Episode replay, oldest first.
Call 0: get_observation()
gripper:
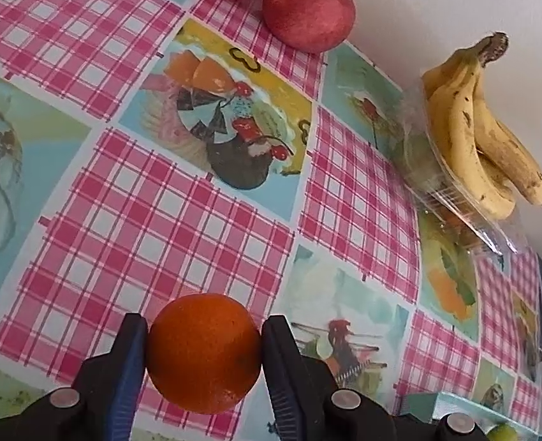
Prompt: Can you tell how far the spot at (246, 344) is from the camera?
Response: 109 millimetres.

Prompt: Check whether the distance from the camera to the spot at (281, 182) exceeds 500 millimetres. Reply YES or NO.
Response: NO.

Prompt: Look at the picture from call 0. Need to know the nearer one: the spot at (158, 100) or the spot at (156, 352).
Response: The spot at (156, 352).

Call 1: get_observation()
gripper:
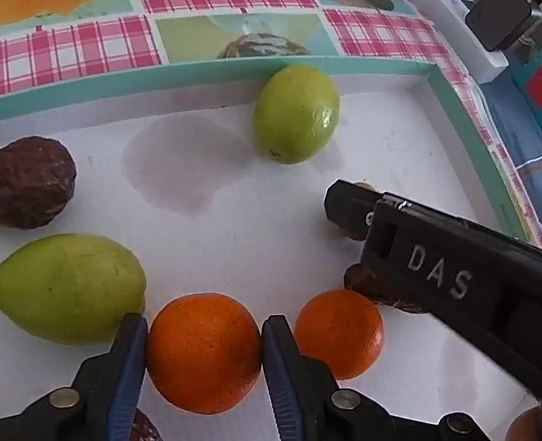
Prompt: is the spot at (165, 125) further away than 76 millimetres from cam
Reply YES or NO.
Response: YES.

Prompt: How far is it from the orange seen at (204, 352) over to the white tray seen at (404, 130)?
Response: 197 millimetres.

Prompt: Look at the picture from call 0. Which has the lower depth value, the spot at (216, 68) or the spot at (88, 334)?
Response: The spot at (88, 334).

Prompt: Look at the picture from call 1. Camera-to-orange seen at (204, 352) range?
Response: 102 millimetres.

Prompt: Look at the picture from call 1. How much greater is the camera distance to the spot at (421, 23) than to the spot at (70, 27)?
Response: 123 millimetres.

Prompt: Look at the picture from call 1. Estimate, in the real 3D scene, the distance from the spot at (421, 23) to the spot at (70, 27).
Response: 281 millimetres.

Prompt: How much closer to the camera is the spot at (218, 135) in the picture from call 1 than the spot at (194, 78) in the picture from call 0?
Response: 44 millimetres.

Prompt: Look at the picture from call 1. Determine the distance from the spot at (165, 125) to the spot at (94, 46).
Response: 63 millimetres.

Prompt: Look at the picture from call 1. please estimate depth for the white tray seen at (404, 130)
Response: 239 millimetres.

